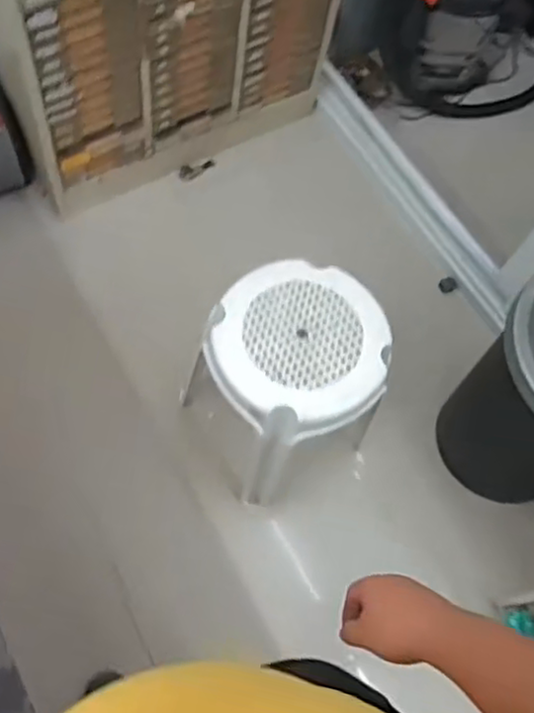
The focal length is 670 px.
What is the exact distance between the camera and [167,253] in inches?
76.11

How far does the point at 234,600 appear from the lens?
4.925ft

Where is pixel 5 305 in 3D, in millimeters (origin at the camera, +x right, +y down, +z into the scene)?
(-716, -140, 1756)

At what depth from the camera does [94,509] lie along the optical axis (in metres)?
1.564

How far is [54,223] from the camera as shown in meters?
1.777

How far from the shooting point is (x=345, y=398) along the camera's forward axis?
1.182 m

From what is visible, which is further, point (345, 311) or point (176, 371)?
point (176, 371)

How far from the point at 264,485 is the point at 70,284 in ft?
2.659

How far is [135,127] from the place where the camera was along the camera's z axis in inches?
64.89

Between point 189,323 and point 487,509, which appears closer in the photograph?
point 487,509

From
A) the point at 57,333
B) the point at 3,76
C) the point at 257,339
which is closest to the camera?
the point at 257,339

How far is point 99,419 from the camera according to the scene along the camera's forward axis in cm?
185.1

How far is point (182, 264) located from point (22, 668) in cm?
114.4

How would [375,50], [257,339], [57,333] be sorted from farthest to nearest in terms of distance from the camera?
[375,50], [57,333], [257,339]

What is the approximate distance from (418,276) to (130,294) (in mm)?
796

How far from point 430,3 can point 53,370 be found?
1.459 m

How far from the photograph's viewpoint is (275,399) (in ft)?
3.829

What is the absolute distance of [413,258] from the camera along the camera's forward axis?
186.9 cm

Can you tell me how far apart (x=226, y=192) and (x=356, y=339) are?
888mm

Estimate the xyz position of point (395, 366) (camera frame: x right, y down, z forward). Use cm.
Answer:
(34.8, 3.0, 192.1)

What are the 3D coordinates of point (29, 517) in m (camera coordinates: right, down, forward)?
(-0.552, 0.373, 1.483)

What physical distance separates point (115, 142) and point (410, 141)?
0.952 metres

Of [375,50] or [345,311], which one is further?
[375,50]
